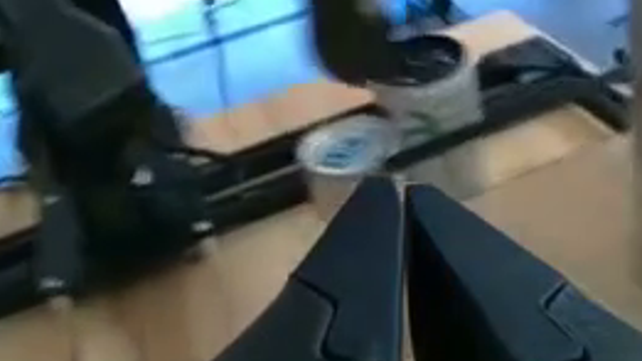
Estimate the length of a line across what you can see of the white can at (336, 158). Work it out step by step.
Real size ≈ 5.2 cm
Edge pixels: (308, 187), (376, 119)
Size in pixels = √((376 - 308)² + (187 - 119)²) = 96 px
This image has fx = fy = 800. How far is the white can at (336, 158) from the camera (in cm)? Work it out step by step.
Depth = focal length · real size / size in pixels = 800 · 5.2 / 96 = 43.3 cm
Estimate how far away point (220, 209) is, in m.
0.597
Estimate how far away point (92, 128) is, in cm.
51.0
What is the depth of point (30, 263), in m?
0.579
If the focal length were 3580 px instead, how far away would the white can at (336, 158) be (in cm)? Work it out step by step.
Depth = focal length · real size / size in pixels = 3580 · 5.2 / 96 = 193.9 cm
